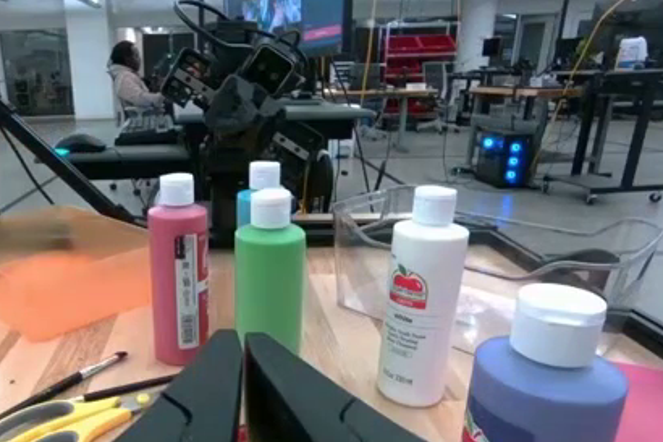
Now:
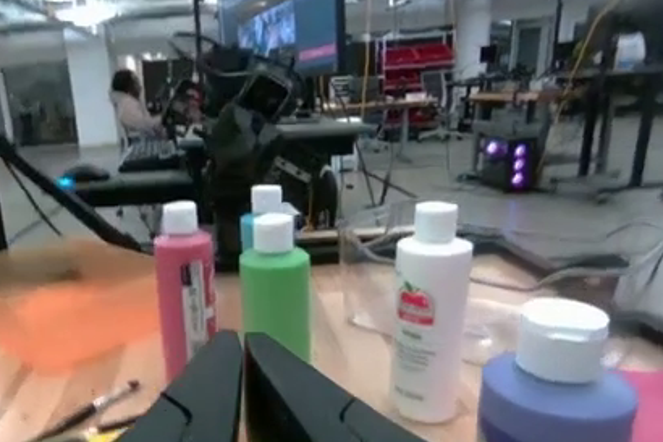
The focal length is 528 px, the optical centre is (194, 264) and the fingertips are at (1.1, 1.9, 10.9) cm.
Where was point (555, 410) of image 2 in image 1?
[546, 393]
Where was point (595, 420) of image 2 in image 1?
[586, 404]
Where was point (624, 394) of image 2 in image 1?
[616, 380]
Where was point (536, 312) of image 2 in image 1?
[534, 295]
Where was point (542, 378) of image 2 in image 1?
[535, 360]
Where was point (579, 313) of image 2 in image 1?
[578, 297]
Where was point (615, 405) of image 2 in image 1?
[606, 391]
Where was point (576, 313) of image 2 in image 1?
[574, 297]
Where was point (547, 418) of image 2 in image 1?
[538, 401]
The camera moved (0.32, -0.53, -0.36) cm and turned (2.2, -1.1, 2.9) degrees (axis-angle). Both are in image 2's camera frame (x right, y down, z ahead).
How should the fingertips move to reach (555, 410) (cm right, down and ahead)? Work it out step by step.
Match in image 1: (546, 393)
Lens distortion: small
Corrected for the turn = (546, 393) rotated by (-2.2, 1.1, -2.9) degrees = (571, 398)
Disparity in x = 571 − 555 = 16 px
Pixels from centre = 571 − 194 = 377 px
Depth = (focal length × move right − pixels from centre × move ahead) / disparity = (528 × 0.32 − 377 × (-0.36)) / 16 = (168.96 − (-135.72)) / 16 = 304.68 / 16 = 19.0 cm
Right of the camera = (x − centre x) × depth / focal length = (555 − 194) × 19.0 / 528 = 13.0 cm
Down from the camera = (y − centre y) × depth / focal length = (410 − 264) × 19.0 / 528 = 5.3 cm
From the fingertips = (right, down, depth) − fingertips = (13.0, 5.3, 19.0) − (1.1, 1.9, 10.9) = (11.9, 3.4, 8.1) cm
Would closing now pinch that exact spot? no
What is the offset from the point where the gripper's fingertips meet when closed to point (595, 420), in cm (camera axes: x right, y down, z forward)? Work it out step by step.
Match in image 1: (586, 404)
Lens distortion: small
Corrected for the turn = (586, 404) rotated by (-2.2, 1.1, -2.9) degrees = (613, 407)
Disparity in x = 613 − 595 = 18 px
Pixels from centre = 613 − 194 = 419 px
Depth = (focal length × move right − pixels from centre × move ahead) / disparity = (528 × 0.32 − 419 × (-0.36)) / 18 = (168.96 − (-150.84)) / 18 = 319.8 / 18 = 17.8 cm
Right of the camera ≈ 13.7 cm
Down from the camera ≈ 5.3 cm
From the fingertips = (right, down, depth) − fingertips = (13.7, 5.3, 17.8) − (1.1, 1.9, 10.9) = (12.6, 3.4, 6.9) cm
Would closing now pinch that exact spot? no
